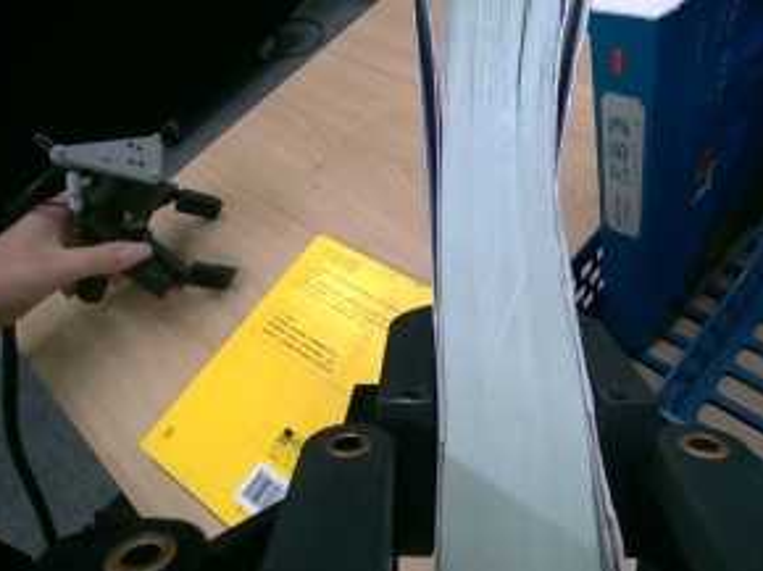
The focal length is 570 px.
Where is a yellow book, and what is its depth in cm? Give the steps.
Pixel: (269, 390)
Edges: (192, 491), (383, 266)
Span in pixels = sqrt((383 - 192)^2 + (491 - 266)^2) = 295 px
Real span: about 21.7 cm
Distance from the camera = focal length * real span / span in pixels = 570 * 21.7 / 295 = 41.9 cm
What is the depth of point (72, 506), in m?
1.14
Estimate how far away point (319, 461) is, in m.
0.07
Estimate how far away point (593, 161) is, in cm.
49.1
